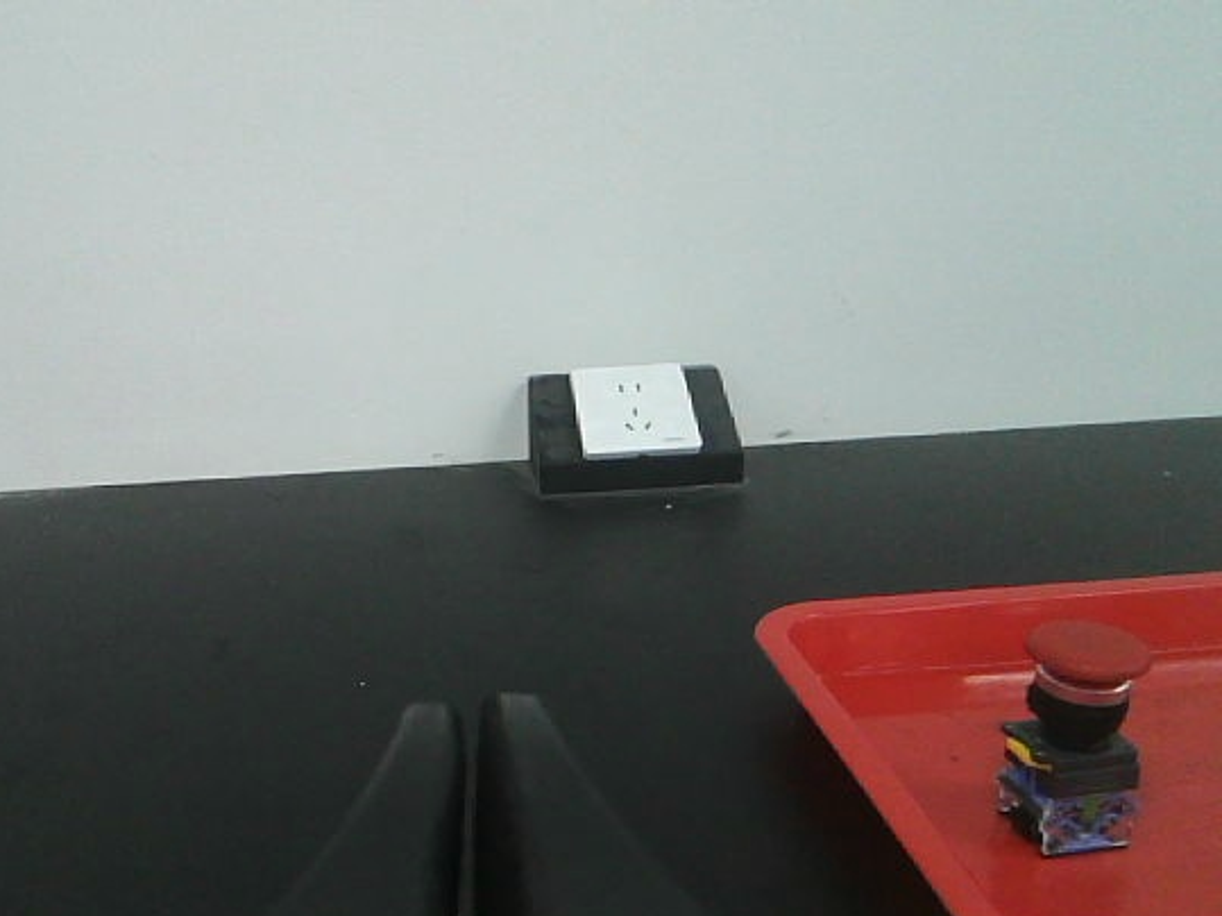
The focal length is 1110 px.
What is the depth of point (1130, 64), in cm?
81.2
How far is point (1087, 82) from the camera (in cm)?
81.5
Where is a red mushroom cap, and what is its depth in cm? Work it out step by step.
Position in the image: (1098, 656)
Edges: (1032, 654), (1150, 654)
Size in the image = 1150 − 1032 = 118 px
Real size ≈ 3.9 cm
Distance from the camera = focal length × real size ÷ size in the image = 1110 × 3.9 ÷ 118 = 36.7 cm
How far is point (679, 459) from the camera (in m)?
0.796
